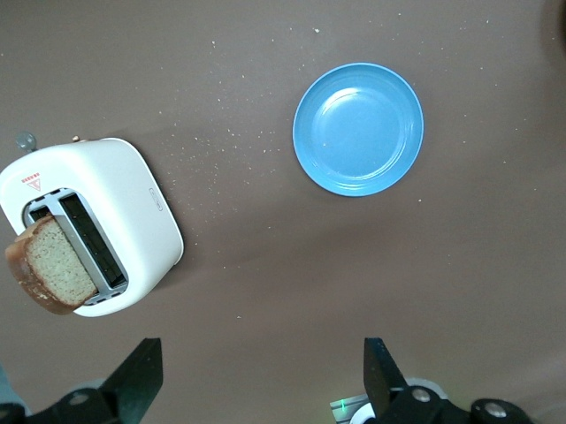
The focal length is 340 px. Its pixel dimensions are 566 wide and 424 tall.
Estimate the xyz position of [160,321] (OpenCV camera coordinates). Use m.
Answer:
(-0.233, 0.197, 0.632)

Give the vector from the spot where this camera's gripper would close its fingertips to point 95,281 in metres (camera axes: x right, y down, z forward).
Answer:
(-0.234, 0.022, 0.274)

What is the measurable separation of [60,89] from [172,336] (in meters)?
0.46

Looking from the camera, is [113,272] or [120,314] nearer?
[113,272]

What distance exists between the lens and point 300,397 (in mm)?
675

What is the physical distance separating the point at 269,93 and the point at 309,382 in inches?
21.22

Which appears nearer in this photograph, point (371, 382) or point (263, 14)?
point (371, 382)

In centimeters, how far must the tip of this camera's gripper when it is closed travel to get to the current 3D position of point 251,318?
48.5

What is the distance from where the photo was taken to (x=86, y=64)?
1.699 feet

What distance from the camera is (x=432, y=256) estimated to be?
0.59m

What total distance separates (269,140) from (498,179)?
381 mm

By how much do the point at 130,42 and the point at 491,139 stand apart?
0.58 metres

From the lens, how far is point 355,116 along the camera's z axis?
527mm

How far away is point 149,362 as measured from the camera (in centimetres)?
13.6

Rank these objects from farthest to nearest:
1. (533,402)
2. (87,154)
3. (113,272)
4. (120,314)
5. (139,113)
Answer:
(533,402) > (120,314) > (139,113) > (113,272) > (87,154)

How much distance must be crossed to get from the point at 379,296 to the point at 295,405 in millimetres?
286

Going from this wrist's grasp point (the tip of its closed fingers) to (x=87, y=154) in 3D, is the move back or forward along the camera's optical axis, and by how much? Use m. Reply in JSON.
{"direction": "forward", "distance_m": 0.251}

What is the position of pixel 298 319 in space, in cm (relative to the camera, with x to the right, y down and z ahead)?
(2.3, 19.0, 62.9)

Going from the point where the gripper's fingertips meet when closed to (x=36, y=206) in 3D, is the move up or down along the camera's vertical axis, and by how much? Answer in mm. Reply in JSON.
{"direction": "up", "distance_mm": 74}

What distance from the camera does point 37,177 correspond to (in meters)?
0.40

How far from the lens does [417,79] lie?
51.9 cm

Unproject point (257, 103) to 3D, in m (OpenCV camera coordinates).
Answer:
(-0.044, -0.174, 0.531)

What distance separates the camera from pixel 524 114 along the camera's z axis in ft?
1.74

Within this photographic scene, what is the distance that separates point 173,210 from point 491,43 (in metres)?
0.56

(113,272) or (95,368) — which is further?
(95,368)

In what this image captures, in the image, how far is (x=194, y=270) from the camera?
0.60 m

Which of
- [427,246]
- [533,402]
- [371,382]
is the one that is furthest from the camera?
[533,402]
